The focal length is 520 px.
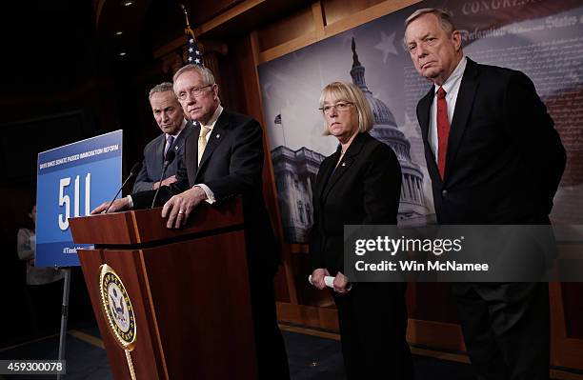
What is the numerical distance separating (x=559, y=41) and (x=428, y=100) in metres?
1.03

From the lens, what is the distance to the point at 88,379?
3730 millimetres

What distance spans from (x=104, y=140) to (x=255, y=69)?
75.9 inches

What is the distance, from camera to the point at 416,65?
1.79 m

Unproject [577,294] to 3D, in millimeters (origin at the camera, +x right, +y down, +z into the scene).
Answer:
(1457, 534, 2658)

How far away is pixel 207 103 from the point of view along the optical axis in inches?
81.7

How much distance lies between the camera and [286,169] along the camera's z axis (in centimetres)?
418

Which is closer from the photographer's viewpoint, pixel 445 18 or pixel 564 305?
pixel 445 18

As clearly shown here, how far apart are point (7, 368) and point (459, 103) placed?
343 cm

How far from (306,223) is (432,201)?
3.90ft

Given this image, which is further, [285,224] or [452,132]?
[285,224]

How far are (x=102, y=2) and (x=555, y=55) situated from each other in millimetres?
3479

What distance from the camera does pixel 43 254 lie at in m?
3.01

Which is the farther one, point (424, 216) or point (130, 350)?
point (424, 216)

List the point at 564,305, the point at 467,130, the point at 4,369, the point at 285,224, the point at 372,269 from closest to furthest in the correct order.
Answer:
1. the point at 467,130
2. the point at 372,269
3. the point at 564,305
4. the point at 4,369
5. the point at 285,224

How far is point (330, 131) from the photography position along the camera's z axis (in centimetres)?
234

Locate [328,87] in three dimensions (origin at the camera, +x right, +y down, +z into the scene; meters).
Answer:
(0.16, -0.45, 2.29)

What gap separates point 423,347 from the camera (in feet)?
10.8

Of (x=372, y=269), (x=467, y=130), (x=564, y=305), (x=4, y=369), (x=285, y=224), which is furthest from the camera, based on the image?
(x=285, y=224)

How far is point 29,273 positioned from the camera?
5.60 m

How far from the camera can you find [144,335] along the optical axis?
1588 millimetres

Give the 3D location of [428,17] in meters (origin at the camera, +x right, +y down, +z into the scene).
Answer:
(0.45, -0.57, 1.74)

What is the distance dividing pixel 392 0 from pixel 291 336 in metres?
2.48
